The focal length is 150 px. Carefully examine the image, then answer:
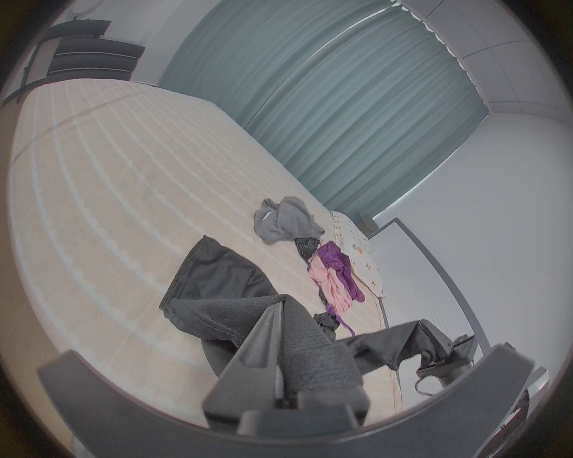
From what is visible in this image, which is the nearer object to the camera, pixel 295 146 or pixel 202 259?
pixel 202 259

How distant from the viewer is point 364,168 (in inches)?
55.41

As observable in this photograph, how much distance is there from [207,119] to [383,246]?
1579mm

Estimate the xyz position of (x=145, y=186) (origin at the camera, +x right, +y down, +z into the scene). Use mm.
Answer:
(-315, -96, 265)

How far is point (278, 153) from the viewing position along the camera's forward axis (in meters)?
1.489

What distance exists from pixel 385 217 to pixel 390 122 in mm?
967

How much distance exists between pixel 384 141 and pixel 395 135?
145 millimetres

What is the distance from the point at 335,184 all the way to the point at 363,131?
608 millimetres

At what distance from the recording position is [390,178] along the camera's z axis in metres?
1.400

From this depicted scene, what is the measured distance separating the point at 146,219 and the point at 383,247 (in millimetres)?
1424

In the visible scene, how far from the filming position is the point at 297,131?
135.7 cm

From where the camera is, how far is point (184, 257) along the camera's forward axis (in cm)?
25.8

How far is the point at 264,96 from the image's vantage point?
1233 mm

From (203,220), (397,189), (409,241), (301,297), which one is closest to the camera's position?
(203,220)

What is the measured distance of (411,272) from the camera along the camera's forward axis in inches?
31.37

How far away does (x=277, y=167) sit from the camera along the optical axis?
1103 millimetres

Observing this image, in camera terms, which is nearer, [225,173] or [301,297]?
[301,297]

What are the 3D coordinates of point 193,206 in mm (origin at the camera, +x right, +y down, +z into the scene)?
(-226, -56, 344)

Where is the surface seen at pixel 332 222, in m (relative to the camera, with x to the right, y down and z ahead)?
(0.366, -0.049, 1.182)

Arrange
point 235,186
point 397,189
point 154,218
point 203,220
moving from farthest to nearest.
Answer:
point 397,189, point 235,186, point 203,220, point 154,218

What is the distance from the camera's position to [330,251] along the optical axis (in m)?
0.542

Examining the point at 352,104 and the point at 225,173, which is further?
the point at 352,104

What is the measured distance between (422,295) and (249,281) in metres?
0.924
